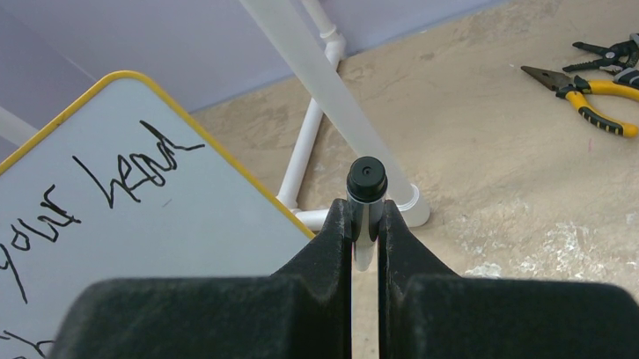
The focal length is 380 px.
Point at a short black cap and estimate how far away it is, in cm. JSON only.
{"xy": [367, 175], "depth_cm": 9.7}
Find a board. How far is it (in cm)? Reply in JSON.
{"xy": [126, 201], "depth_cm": 33.4}
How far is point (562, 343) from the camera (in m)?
0.031
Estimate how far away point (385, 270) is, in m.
0.080
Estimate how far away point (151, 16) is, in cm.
70.6
